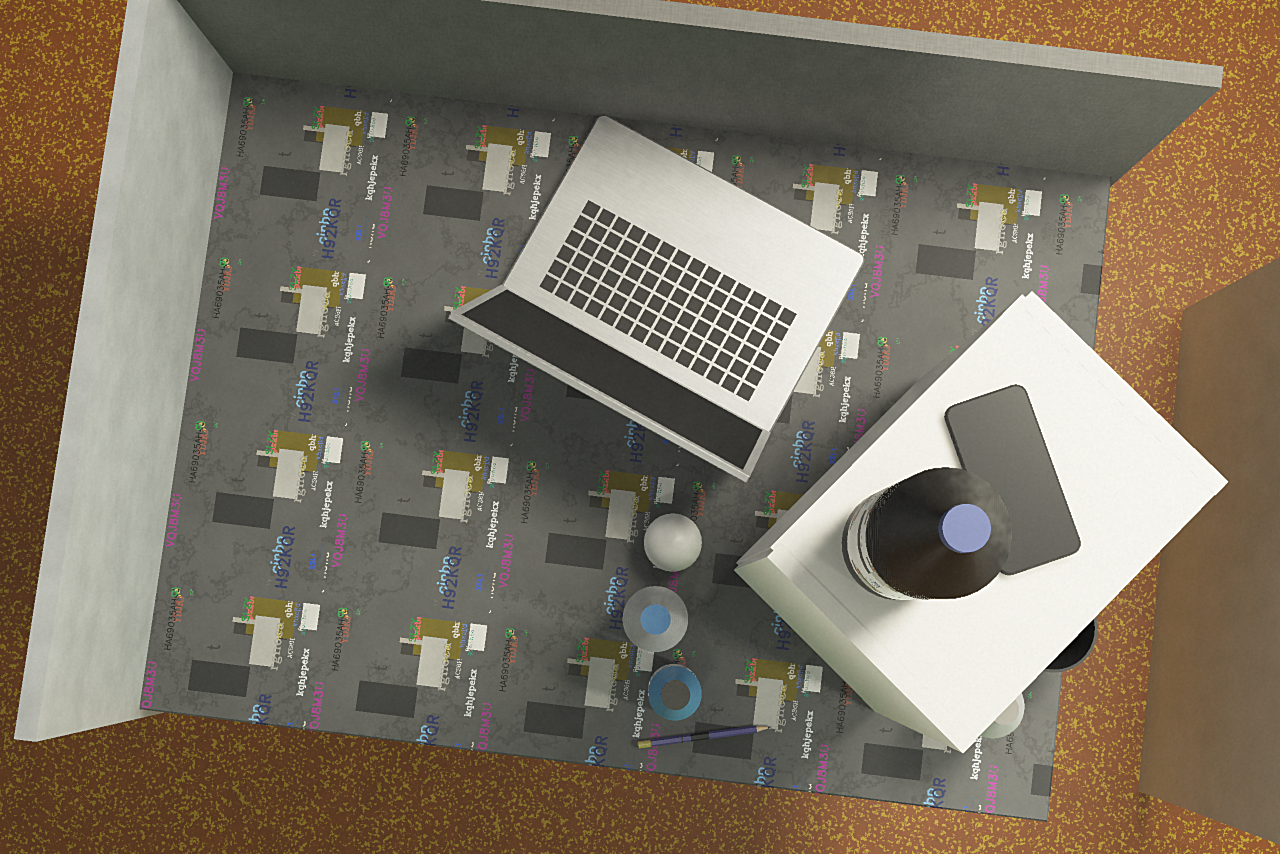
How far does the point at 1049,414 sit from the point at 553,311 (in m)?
0.700

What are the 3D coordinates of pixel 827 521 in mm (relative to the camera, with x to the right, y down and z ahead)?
(149, 75, 1432)

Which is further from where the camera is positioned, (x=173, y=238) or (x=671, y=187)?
(x=671, y=187)

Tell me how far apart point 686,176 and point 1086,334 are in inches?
18.72

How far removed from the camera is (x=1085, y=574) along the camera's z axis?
56.18 inches

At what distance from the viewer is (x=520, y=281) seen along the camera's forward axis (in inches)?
78.28

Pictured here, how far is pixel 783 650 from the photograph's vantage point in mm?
1960

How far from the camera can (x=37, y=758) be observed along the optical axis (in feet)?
9.002

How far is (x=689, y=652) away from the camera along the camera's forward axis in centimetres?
196.0

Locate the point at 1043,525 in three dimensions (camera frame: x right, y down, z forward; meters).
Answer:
(0.318, 0.078, 1.423)

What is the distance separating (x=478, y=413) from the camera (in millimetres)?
1986

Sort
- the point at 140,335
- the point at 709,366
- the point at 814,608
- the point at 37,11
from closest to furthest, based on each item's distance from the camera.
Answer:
the point at 814,608 < the point at 140,335 < the point at 709,366 < the point at 37,11

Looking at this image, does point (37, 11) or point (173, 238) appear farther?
point (37, 11)

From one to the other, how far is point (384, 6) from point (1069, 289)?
0.810m

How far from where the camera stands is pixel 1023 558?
1.420m

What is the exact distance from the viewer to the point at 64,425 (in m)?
1.656

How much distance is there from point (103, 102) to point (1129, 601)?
1.777 meters
